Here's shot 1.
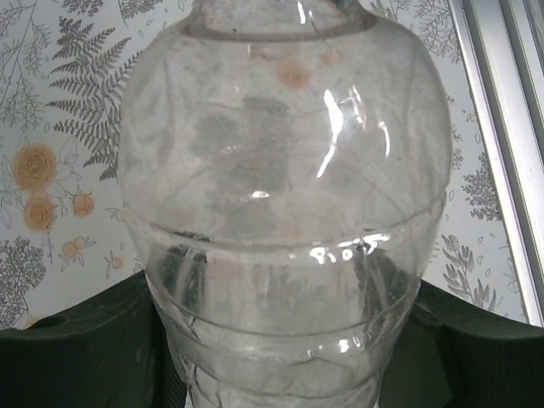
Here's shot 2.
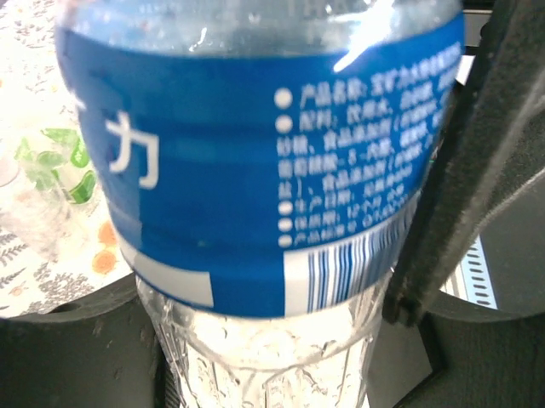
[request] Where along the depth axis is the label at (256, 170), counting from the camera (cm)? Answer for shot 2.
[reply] 5.2 centimeters
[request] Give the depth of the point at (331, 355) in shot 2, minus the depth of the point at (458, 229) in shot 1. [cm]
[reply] -22.5 centimeters
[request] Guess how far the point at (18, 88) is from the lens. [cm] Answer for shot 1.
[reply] 35.0 centimeters
